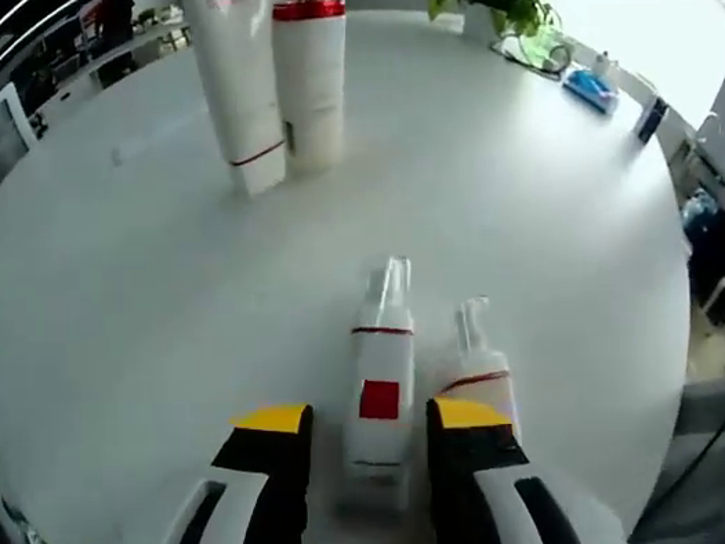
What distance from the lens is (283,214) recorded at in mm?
189

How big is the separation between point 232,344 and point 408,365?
9.1cm

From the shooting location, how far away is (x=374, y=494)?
0.282 ft

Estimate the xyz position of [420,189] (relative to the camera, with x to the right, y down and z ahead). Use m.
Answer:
(0.043, -0.061, 0.209)

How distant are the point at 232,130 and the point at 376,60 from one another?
35.8 cm

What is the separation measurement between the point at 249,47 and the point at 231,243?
0.392 feet

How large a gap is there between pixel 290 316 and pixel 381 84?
0.32m

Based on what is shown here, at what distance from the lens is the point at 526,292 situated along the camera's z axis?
166mm

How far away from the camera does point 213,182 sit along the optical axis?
0.21 metres

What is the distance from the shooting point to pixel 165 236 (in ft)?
0.58

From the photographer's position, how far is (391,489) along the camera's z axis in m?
0.09

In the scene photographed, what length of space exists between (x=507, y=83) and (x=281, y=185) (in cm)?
44.6

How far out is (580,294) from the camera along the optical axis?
166mm

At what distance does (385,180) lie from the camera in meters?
0.21

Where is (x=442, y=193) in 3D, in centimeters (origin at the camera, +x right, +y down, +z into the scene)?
(6.0, -5.8, 20.8)

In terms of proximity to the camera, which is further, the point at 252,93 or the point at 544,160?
the point at 544,160

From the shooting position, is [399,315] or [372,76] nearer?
[399,315]

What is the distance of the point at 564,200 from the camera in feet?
0.72

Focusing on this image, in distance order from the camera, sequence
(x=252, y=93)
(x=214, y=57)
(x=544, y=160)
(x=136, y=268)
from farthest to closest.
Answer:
(x=544, y=160)
(x=136, y=268)
(x=252, y=93)
(x=214, y=57)

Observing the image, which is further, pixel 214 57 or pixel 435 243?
pixel 435 243

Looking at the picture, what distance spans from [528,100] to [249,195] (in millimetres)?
438

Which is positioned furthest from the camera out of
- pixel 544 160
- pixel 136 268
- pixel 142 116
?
pixel 142 116

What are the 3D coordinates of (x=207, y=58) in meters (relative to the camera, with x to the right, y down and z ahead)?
(-0.079, -0.106, 0.103)
